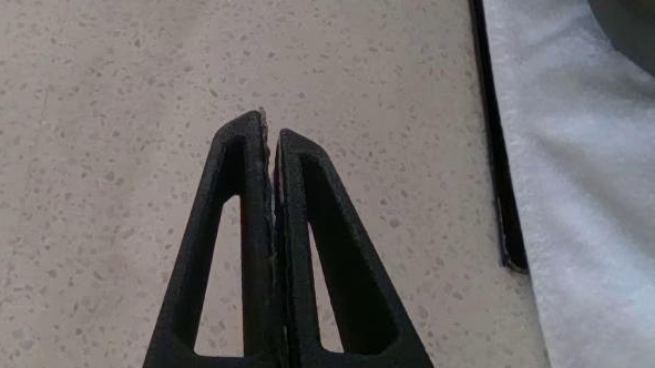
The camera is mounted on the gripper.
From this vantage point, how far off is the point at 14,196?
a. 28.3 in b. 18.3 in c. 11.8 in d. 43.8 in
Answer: c
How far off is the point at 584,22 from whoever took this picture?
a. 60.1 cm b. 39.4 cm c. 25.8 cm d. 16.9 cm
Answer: b
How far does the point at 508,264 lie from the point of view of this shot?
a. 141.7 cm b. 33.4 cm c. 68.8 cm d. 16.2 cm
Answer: b
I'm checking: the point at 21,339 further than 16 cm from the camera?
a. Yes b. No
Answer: a
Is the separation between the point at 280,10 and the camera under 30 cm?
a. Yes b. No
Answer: b
